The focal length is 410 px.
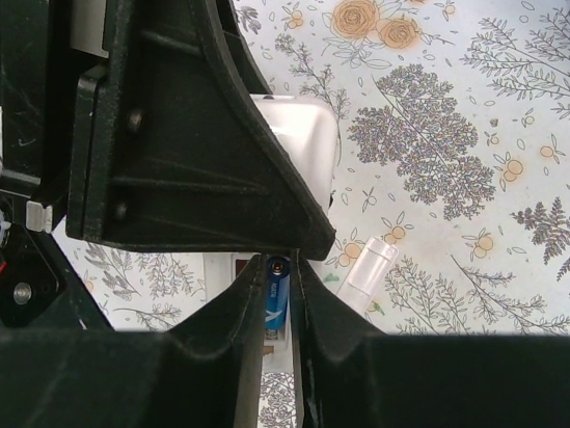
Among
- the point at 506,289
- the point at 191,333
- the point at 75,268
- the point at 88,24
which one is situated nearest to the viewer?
the point at 191,333

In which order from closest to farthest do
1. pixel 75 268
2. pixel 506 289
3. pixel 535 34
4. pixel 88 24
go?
pixel 88 24, pixel 506 289, pixel 535 34, pixel 75 268

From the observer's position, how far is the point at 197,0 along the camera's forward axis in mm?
91

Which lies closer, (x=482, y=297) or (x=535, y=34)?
(x=482, y=297)

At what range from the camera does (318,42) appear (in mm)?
350

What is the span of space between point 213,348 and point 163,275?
0.296 metres

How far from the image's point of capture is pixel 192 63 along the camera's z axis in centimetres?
10.6

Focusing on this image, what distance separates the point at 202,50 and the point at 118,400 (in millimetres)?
86

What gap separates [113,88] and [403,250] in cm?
25.2

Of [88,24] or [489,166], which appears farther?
[489,166]

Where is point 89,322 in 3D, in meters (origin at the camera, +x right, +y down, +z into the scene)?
(-0.174, 0.097, 0.361)

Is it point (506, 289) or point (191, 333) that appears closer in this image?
point (191, 333)

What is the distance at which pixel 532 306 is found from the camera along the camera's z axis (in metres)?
0.278

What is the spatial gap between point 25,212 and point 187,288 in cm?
24.3

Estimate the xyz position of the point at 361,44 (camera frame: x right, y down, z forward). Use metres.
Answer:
(0.064, -0.142, 0.340)

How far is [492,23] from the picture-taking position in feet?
1.039

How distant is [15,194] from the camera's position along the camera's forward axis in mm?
103

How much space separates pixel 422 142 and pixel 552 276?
0.130 m

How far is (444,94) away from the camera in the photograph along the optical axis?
31.7cm

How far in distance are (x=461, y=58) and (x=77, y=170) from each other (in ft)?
1.008

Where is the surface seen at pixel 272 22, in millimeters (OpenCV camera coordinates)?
(-11, -172, 364)

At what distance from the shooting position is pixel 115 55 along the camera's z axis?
3.63 inches

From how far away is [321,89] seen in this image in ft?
1.121
